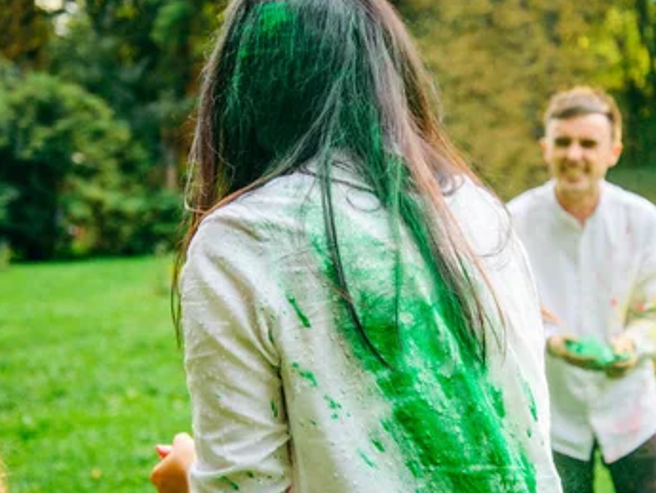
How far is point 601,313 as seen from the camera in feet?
12.3

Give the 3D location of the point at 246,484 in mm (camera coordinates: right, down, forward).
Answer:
(-117, 341, 1499)

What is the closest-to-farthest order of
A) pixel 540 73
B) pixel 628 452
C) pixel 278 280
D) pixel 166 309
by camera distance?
pixel 278 280
pixel 628 452
pixel 166 309
pixel 540 73

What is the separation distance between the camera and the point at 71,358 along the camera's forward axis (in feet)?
32.9

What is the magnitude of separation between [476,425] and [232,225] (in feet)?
1.52

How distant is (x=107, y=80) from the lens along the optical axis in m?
27.9

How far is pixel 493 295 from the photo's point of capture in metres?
1.55

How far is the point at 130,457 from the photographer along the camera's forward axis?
678 cm

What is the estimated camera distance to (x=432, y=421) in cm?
150

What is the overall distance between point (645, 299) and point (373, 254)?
2466 mm

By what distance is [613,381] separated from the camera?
356 centimetres

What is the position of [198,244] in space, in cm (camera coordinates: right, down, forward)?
(-19, 0, 150)

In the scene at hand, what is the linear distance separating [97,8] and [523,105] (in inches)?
572

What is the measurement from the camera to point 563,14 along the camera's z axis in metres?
22.3

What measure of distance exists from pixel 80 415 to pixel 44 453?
0.98m

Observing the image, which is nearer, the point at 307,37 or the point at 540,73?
the point at 307,37

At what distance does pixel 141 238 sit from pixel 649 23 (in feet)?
64.5

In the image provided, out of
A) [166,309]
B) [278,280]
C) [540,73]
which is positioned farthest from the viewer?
[540,73]

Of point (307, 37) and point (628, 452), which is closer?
point (307, 37)

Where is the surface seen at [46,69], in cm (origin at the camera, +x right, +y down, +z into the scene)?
(-768, -485, 2857)

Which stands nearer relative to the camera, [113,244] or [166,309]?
[166,309]

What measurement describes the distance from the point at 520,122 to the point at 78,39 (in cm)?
1298

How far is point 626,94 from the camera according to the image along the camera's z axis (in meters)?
35.6
